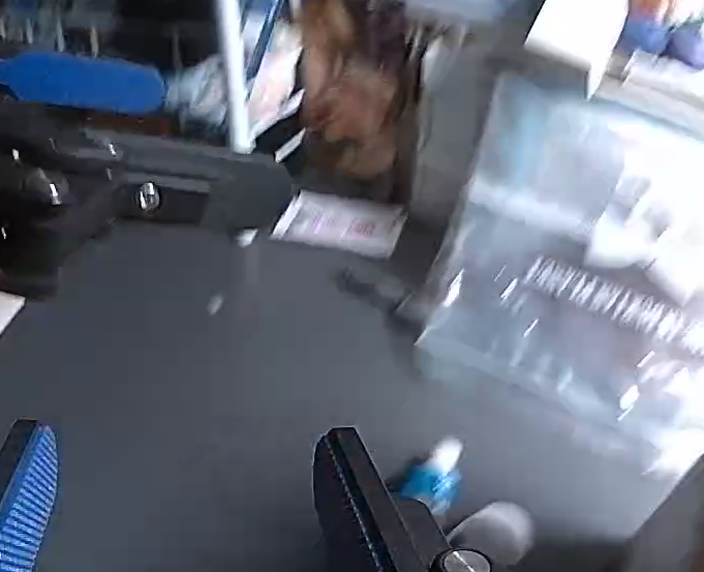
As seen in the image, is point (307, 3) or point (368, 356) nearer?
point (368, 356)

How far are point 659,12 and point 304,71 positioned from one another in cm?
25.4

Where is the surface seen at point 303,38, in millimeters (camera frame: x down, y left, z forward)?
(-174, 28, 429)

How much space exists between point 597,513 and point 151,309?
0.944 feet

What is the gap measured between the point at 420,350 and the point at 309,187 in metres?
0.184

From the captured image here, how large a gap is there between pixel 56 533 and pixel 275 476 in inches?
4.40

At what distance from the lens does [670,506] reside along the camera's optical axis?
23.6 centimetres

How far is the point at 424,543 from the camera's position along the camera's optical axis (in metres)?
0.090

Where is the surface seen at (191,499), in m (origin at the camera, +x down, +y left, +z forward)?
(0.104, 0.074, 0.291)

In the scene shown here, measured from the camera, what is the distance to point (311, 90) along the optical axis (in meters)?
0.452

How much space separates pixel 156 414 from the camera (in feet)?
1.070

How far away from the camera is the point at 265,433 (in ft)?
1.060

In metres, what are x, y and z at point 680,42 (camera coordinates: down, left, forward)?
(-0.132, -0.198, 0.314)

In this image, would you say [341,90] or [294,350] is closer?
[294,350]

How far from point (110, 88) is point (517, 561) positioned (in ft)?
0.860

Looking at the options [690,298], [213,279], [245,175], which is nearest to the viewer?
[245,175]

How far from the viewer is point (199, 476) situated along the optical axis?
30.1 cm

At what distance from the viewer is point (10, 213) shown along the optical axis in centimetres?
9.3

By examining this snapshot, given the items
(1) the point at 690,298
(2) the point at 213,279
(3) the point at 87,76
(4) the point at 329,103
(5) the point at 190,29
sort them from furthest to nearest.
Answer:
(4) the point at 329,103 > (2) the point at 213,279 > (5) the point at 190,29 > (1) the point at 690,298 > (3) the point at 87,76

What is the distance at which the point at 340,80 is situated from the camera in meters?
0.437

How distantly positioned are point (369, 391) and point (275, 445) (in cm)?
6.1

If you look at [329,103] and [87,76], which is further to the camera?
[329,103]

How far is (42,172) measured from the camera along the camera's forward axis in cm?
9.7
